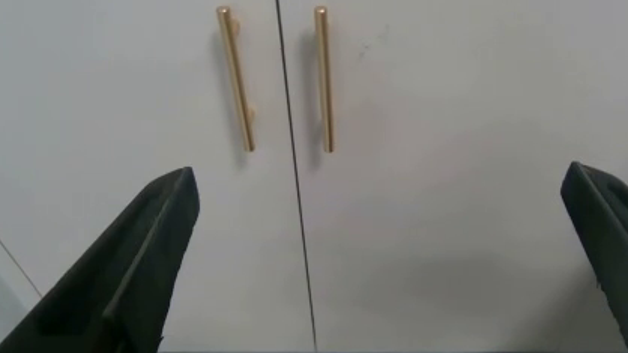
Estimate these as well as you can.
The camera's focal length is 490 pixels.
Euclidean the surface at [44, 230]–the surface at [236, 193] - 10.0 inches.
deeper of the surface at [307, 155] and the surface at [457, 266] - The surface at [457, 266].
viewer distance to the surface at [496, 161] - 21.0 inches.
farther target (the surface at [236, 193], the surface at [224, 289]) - The surface at [224, 289].
